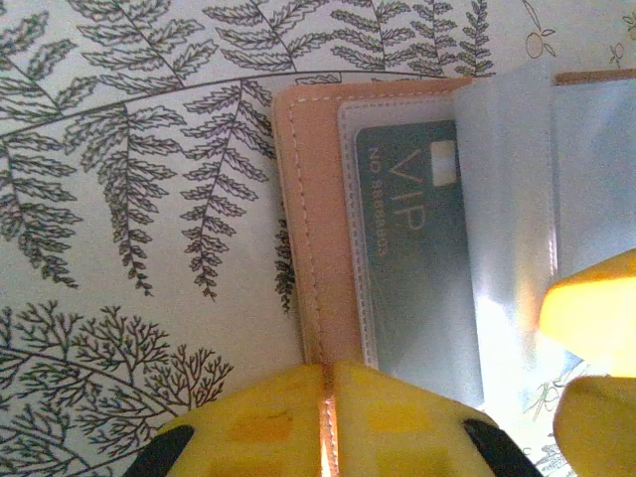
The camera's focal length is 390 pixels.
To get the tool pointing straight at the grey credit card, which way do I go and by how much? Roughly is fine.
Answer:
right by 2cm; up by 3cm
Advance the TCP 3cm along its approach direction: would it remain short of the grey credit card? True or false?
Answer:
false
